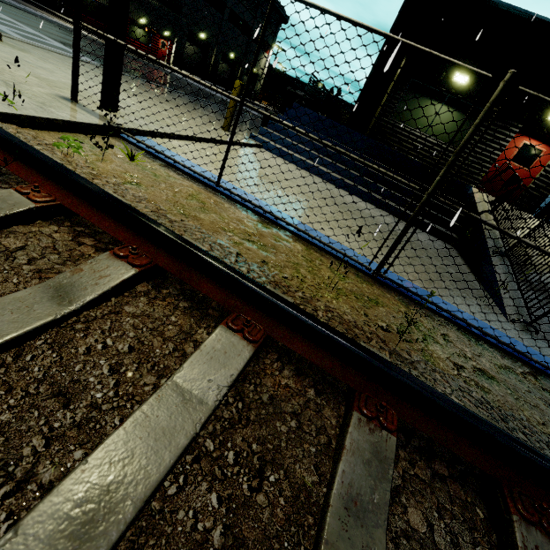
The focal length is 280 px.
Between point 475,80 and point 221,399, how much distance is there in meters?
13.6

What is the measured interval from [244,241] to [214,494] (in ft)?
7.16

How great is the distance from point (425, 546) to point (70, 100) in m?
5.79

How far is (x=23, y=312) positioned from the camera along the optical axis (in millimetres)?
1172

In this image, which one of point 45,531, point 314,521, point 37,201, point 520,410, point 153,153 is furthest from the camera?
point 153,153

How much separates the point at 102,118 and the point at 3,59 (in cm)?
228

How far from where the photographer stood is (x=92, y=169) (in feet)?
9.19

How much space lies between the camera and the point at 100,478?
33.2 inches

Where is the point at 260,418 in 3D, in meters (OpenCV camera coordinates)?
(-0.06, 0.63, 1.26)

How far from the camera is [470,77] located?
387 inches

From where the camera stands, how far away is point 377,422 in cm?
132

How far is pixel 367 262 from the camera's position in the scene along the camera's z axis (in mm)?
3343

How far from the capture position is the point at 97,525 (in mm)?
764

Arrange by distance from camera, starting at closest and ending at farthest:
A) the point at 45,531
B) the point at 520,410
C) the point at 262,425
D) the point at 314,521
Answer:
1. the point at 45,531
2. the point at 314,521
3. the point at 262,425
4. the point at 520,410

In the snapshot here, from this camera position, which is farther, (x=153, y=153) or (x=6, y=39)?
(x=6, y=39)

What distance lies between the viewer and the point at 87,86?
5.31 m

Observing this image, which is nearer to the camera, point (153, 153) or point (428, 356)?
point (428, 356)

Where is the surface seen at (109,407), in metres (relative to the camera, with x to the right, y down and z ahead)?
(-0.61, 0.49, 1.06)

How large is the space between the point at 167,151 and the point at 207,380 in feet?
13.1

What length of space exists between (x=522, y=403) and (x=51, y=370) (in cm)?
333

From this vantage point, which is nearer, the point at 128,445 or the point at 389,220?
the point at 128,445

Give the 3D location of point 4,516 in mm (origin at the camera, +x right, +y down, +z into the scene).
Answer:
(-703, 629, 751)

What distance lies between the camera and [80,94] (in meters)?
4.54
